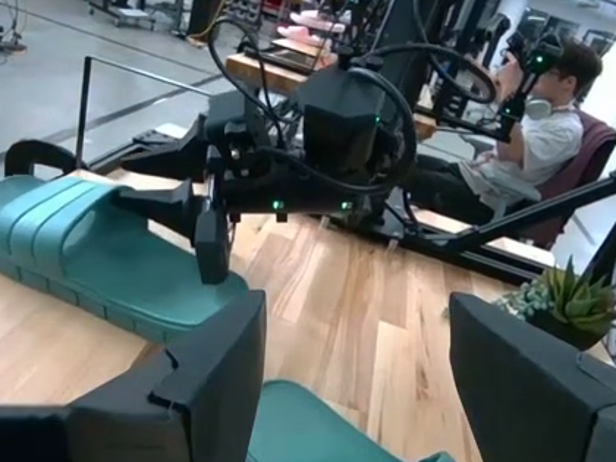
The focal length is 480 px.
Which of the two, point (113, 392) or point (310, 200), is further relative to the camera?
point (310, 200)

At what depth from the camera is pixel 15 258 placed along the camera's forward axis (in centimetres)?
37.4

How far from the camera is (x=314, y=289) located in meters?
0.58

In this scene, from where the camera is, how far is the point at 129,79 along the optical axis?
4.18 m

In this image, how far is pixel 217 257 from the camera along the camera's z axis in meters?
0.38

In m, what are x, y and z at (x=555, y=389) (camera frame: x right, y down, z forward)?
(0.033, 0.021, 0.063)

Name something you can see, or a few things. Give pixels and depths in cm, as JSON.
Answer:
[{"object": "table", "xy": [355, 302], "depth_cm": 58.3}]

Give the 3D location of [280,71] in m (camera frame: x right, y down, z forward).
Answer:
(-0.104, -0.619, 1.846)

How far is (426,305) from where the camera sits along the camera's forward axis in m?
0.62

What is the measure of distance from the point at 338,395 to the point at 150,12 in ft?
19.16

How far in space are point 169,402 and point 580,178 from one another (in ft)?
6.46

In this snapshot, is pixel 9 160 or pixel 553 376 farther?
pixel 9 160

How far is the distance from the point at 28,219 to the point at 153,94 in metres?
3.94

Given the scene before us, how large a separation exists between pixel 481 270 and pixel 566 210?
153mm

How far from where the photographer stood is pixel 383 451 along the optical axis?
369 millimetres

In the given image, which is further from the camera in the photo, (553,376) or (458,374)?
(458,374)

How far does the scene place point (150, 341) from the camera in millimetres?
377

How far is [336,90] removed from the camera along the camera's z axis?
0.35 meters
